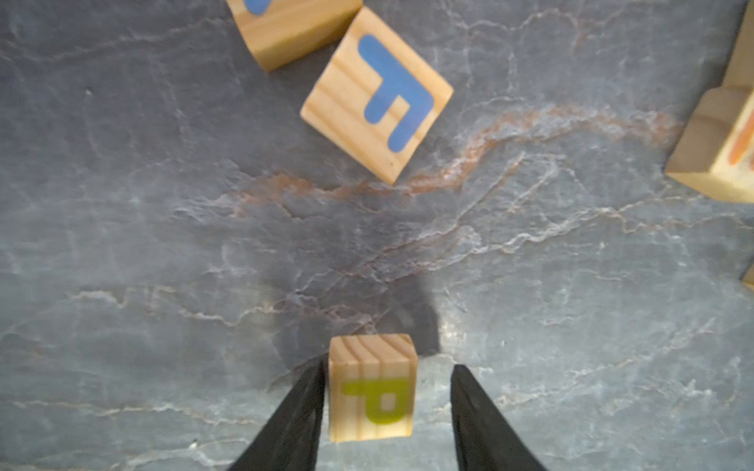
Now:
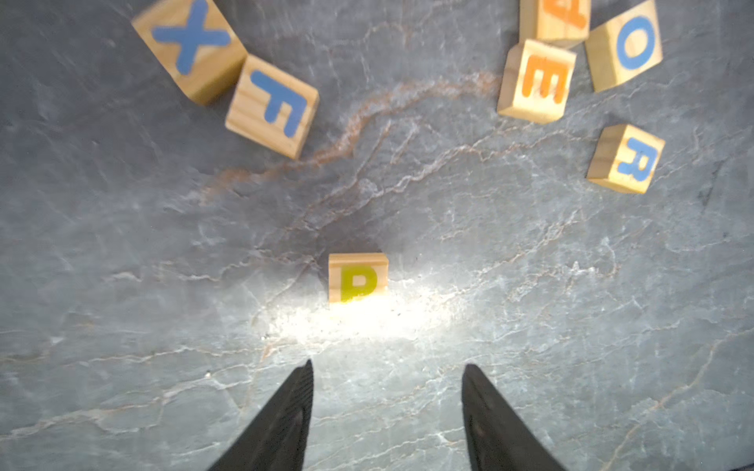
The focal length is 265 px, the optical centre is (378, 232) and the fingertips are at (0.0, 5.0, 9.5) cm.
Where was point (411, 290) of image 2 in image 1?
[487, 381]
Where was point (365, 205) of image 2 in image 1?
[459, 261]
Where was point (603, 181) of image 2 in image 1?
out of view
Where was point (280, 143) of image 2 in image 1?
[378, 157]
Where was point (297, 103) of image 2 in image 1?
[419, 101]
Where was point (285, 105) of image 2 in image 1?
[401, 101]
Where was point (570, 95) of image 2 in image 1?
out of view
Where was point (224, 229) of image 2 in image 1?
[258, 258]
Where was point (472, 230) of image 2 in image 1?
[584, 319]
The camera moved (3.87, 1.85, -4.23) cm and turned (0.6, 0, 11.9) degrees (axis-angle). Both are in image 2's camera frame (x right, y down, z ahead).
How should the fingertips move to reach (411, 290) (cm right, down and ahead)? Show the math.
Match in image 1: (487, 381)
Lens distortion: small
With the camera's turn undone = (487, 381) rotated by (-0.6, 0, -11.9) degrees = (516, 359)
Parallax in x = 516 − 411 = 105 px
Pixels from centre = 516 − 378 = 138 px
Depth = (focal length × move right − pixels from centre × move ahead) ÷ parallax = (265 × 3.87 − 138 × (-4.23)) ÷ 105 = (1025.55 − (-583.74)) ÷ 105 = 1609.29 ÷ 105 = 15.3 cm
Right of the camera ≈ 1.9 cm
Down from the camera ≈ 3.1 cm
From the fingertips = (right, down, depth) − fingertips = (1.9, 3.1, 15.3) − (0.0, 5.0, 9.5) = (1.9, -1.9, 5.8) cm
If I closed now, would that point be between the fingertips? no
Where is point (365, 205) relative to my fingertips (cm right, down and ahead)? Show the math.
Match in image 1: (459, 261)
Lens distortion: small
With the camera's turn undone = (459, 261) rotated by (-0.6, 0, -11.9) degrees = (464, 246)
Parallax in x = 464 − 365 = 99 px
Pixels from centre = 464 − 378 = 86 px
Depth = (focal length × move right − pixels from centre × move ahead) ÷ parallax = (265 × 3.87 − 86 × (-4.23)) ÷ 99 = (1025.55 − (-363.78)) ÷ 99 = 1389.33 ÷ 99 = 14.0 cm
Right of the camera = (x − centre x) × depth ÷ focal length = (365 − 378) × 14.0 ÷ 265 = -0.7 cm
Down from the camera = (y − centre y) × depth ÷ focal length = (205 − 232) × 14.0 ÷ 265 = -1.4 cm
From the fingertips = (right, down, depth) − fingertips = (-0.7, -1.4, 14.0) − (0.0, 5.0, 9.5) = (-0.7, -6.4, 4.5) cm
If I closed now, would that point be between the fingertips? no
